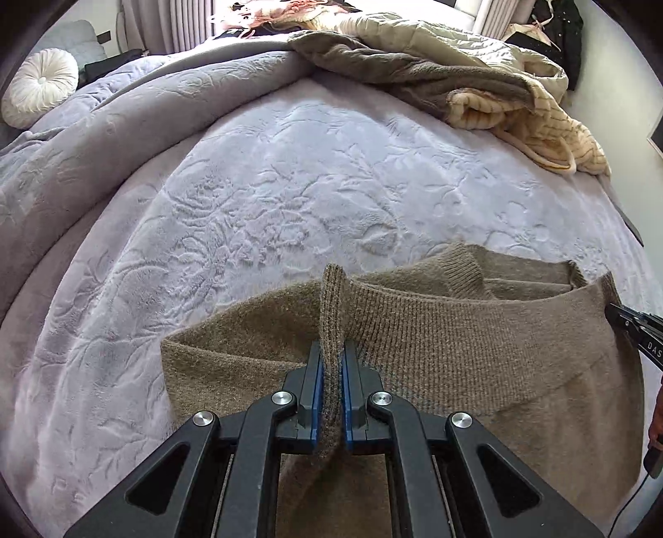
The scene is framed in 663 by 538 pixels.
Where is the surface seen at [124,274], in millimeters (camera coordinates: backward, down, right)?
(-131, -5, -143)

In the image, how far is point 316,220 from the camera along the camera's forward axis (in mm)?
168

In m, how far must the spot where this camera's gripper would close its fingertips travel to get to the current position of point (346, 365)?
0.03

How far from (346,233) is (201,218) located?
0.10 metres

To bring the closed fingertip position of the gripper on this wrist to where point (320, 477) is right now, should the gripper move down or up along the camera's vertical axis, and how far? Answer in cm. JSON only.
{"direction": "down", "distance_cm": 5.5}

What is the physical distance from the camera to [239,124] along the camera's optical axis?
0.733ft

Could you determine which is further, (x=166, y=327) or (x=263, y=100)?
(x=263, y=100)

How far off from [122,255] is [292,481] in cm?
18.4

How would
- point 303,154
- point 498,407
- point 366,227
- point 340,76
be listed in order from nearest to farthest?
point 498,407 < point 366,227 < point 303,154 < point 340,76

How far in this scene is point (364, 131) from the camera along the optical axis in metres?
0.24

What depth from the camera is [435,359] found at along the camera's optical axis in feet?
0.41

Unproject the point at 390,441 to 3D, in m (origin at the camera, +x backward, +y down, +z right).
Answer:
(-0.062, 0.046, 0.016)

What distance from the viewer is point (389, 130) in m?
0.25

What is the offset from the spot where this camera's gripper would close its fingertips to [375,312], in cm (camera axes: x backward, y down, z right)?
(-0.3, -1.8, 2.2)

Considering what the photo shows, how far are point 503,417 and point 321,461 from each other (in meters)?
0.10

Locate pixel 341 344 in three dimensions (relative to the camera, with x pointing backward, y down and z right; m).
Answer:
(-0.118, 0.030, 0.004)

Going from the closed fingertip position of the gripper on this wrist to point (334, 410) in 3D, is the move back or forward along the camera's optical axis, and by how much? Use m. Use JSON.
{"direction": "back", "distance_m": 0.025}

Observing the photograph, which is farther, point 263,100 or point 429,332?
point 263,100

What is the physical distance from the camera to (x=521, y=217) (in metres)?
0.20

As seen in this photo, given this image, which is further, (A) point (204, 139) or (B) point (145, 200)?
(A) point (204, 139)

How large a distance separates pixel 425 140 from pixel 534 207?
144 millimetres

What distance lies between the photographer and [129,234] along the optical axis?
15.4 cm

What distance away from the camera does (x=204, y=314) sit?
135 millimetres

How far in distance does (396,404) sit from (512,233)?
0.666 ft

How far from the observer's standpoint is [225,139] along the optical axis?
8.14 inches

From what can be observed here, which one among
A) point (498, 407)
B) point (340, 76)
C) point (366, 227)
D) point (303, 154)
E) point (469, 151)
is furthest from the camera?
point (340, 76)

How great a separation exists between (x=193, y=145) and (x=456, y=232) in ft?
0.90
